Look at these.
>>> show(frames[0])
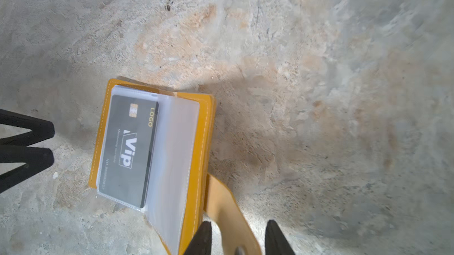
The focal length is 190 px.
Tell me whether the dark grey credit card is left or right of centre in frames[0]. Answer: left
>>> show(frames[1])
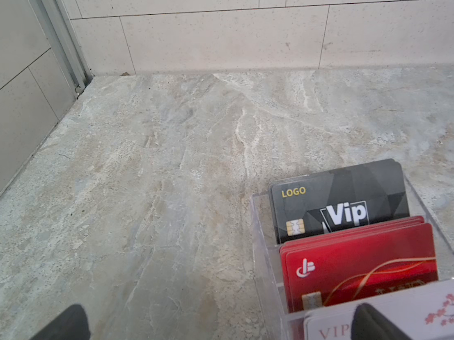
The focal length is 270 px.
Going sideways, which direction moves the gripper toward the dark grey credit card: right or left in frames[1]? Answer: right
